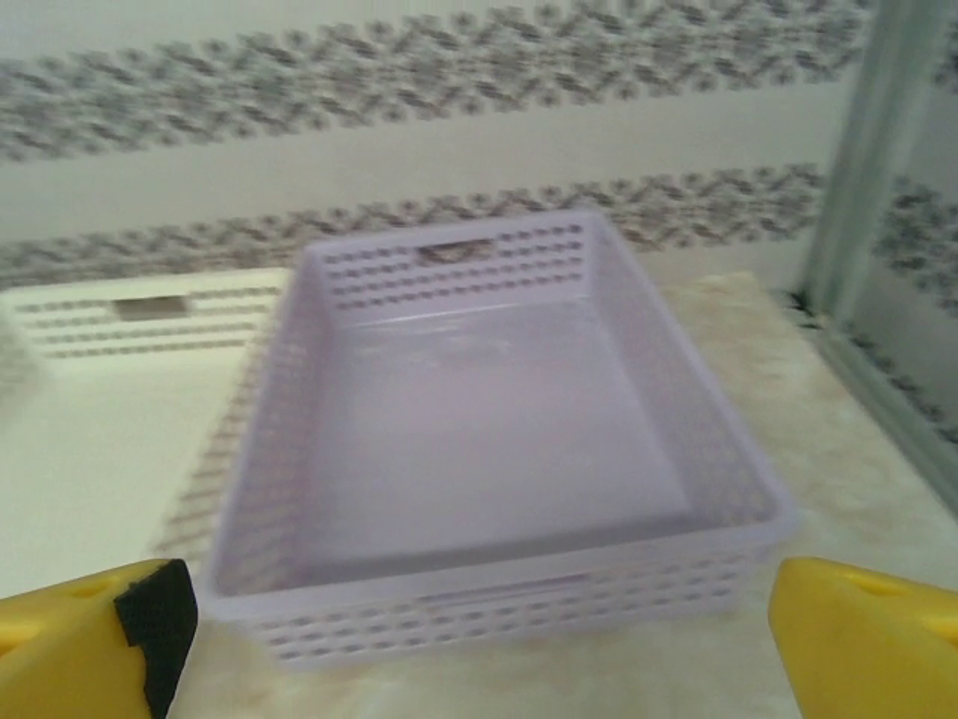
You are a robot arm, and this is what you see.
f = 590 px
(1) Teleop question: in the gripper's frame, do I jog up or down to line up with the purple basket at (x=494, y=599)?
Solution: down
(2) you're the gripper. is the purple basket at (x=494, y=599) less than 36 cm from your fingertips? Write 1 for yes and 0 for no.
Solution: 1
